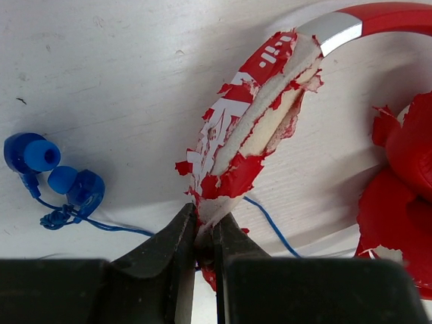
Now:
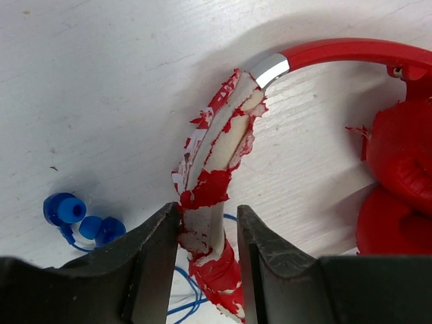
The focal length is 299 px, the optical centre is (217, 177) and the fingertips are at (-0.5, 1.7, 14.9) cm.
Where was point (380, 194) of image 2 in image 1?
[386, 178]
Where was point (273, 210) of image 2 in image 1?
[266, 183]
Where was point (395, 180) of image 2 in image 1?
[413, 168]
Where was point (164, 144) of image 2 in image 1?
[164, 91]
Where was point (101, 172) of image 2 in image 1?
[82, 115]
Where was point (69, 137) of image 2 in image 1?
[46, 62]
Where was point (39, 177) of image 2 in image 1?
[0, 109]
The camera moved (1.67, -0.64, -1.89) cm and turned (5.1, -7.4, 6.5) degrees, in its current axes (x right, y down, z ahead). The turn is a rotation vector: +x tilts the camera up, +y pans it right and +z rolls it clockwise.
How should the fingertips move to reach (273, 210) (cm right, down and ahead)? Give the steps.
In image 1: (266, 183)
Lens distortion: small
With the camera's turn undone = (266, 183) rotated by (-5.1, 7.4, -6.5) degrees = (309, 202)
Disparity in x = 309 - 273 = 36 px
Pixels from centre = 309 - 217 = 92 px
Depth = (focal length × move right - pixels from centre × move ahead) / disparity = (299 × 1.67 - 92 × (-1.89)) / 36 = (499.33 - (-173.88)) / 36 = 673.21 / 36 = 18.7 cm
Right of the camera = (x - centre x) × depth / focal length = (273 - 217) × 18.7 / 299 = 3.5 cm
Down from the camera = (y - centre y) × depth / focal length = (210 - 177) × 18.7 / 299 = 2.1 cm
From the fingertips = (right, down, depth) - fingertips = (3.5, 2.1, 18.7) - (-0.5, 1.7, 14.9) = (4.0, 0.4, 3.8) cm
Would closing now pinch that exact spot? no
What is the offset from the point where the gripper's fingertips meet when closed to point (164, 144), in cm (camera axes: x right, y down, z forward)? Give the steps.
In image 1: (164, 91)
Lens distortion: small
With the camera's turn undone = (164, 91) rotated by (-5.1, 7.4, -6.5) degrees = (196, 124)
Disparity in x = 196 - 164 = 32 px
Pixels from centre = 196 - 217 = -21 px
Depth = (focal length × move right - pixels from centre × move ahead) / disparity = (299 × 1.67 - (-21) × (-1.89)) / 32 = (499.33 - 39.69) / 32 = 459.64 / 32 = 14.4 cm
Right of the camera = (x - centre x) × depth / focal length = (164 - 217) × 14.4 / 299 = -2.6 cm
Down from the camera = (y - centre y) × depth / focal length = (144 - 177) × 14.4 / 299 = -1.6 cm
From the fingertips = (right, down, depth) - fingertips = (-2.6, -1.6, 14.4) - (-0.5, 1.7, 14.9) = (-2.1, -3.3, -0.5) cm
Would closing now pinch that exact spot? no
